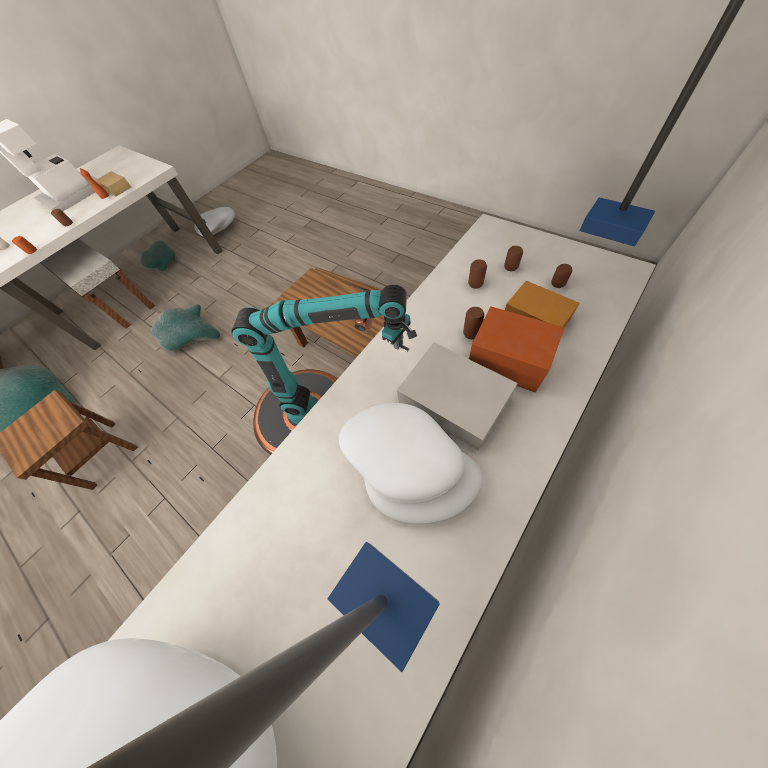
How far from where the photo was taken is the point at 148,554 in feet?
6.61

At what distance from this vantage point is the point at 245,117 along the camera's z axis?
4086 mm

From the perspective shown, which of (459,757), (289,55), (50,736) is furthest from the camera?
(289,55)

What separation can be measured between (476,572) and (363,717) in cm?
51.0

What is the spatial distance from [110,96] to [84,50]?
309 mm

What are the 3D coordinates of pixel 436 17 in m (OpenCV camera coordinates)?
(0.391, -2.729, 2.383)

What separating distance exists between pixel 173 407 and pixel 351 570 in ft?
8.01

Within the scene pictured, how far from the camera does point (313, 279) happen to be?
239.0 cm

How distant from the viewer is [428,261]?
9.969 ft

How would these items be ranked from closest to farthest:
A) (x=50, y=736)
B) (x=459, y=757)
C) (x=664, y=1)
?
(x=50, y=736)
(x=459, y=757)
(x=664, y=1)

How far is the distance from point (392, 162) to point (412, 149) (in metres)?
0.32

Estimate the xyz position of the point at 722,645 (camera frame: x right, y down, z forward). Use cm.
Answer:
(44.5, 34.3, 42.0)

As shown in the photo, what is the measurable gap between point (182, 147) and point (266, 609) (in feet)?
15.71

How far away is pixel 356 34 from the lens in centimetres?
279.1

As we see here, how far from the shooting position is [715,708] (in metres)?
0.39

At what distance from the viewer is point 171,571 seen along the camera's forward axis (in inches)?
45.69

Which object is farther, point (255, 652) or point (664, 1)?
point (664, 1)

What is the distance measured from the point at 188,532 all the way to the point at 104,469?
0.91m

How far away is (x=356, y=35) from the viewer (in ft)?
9.18

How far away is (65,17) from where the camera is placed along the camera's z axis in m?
2.66

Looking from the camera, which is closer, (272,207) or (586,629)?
(586,629)

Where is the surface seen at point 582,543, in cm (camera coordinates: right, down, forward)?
(62.7, 50.3, 101.0)
